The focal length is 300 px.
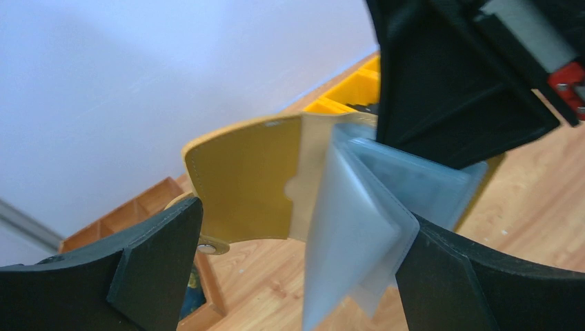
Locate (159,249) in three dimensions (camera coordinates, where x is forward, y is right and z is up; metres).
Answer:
(0.095, -0.045, -0.026)

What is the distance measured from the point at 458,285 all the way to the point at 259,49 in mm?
705

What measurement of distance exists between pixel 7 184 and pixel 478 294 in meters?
0.765

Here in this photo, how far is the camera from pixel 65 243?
619 millimetres

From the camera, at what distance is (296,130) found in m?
0.143

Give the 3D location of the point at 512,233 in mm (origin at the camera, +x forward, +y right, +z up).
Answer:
(403, 294, -89)

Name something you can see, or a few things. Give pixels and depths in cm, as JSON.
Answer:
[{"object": "mustard-yellow leather folding card holder", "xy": [241, 186], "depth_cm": 15.0}]

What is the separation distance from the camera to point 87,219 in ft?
2.174

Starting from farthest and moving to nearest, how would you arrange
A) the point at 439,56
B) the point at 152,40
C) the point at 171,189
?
the point at 171,189 → the point at 152,40 → the point at 439,56

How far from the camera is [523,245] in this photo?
1.275 ft

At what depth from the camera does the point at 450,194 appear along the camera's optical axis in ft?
0.431

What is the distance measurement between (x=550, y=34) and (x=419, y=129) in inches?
1.98

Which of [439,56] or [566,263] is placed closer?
[439,56]

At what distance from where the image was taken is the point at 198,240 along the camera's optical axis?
0.424ft

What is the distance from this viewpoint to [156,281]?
9.3 cm

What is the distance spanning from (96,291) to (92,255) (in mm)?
12

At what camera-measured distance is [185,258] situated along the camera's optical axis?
0.376 ft

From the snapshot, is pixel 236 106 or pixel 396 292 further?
pixel 236 106
